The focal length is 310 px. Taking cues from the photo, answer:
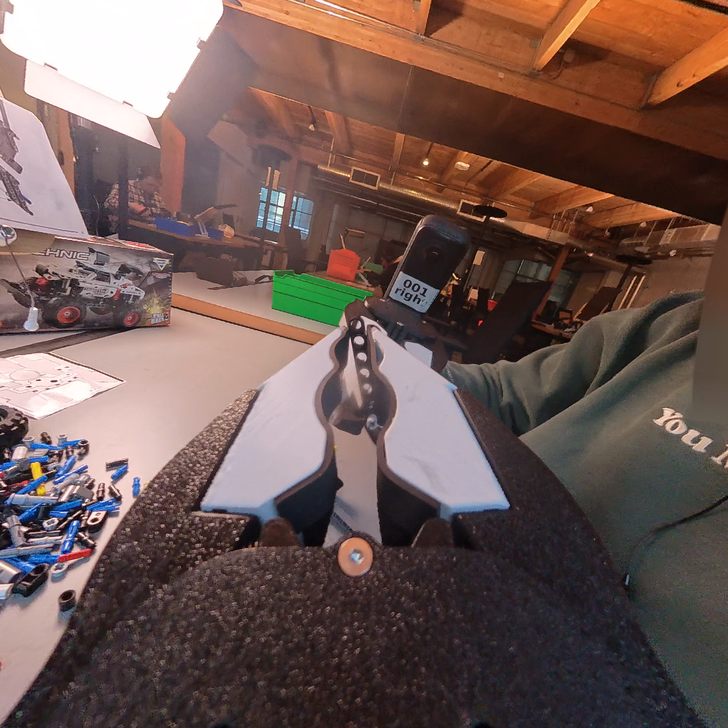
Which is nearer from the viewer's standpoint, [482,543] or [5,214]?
[482,543]

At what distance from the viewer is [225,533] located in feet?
0.19

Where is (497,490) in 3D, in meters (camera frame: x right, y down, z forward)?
(0.029, 0.028, 0.067)

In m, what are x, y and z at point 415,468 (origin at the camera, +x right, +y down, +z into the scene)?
(0.012, 0.025, 0.072)

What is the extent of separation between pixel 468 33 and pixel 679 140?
97.64 inches

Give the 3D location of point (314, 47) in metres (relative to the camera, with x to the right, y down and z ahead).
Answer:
(-0.552, -3.553, 3.433)

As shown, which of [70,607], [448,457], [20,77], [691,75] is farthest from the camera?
[691,75]

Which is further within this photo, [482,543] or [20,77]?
[20,77]

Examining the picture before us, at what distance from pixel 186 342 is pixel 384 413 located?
553mm

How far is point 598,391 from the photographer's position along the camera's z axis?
30.5cm

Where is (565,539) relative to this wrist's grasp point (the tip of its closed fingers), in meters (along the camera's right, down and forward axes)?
(0.039, 0.048, -0.094)

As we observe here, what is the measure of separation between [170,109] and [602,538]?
904mm

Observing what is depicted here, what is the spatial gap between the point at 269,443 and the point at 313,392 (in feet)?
0.07

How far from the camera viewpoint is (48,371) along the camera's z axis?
14.46 inches

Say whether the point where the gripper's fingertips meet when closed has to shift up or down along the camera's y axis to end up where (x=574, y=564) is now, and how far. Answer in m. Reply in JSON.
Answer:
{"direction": "down", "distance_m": 0.051}

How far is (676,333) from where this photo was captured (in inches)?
11.32

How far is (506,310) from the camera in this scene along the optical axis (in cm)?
132.6

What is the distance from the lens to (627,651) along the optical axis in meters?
0.04

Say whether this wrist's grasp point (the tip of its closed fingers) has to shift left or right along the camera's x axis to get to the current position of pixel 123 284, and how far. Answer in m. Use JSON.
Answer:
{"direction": "left", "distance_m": 0.412}

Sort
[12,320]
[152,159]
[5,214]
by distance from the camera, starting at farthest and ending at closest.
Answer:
[152,159] → [12,320] → [5,214]

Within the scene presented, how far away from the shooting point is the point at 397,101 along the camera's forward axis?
3599mm

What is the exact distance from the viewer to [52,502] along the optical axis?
220mm

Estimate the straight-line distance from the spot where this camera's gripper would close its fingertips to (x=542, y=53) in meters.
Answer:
4.46

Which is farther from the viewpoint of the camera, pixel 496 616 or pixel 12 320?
pixel 12 320

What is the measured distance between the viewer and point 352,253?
3272 mm

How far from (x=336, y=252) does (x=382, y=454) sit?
3.39 meters
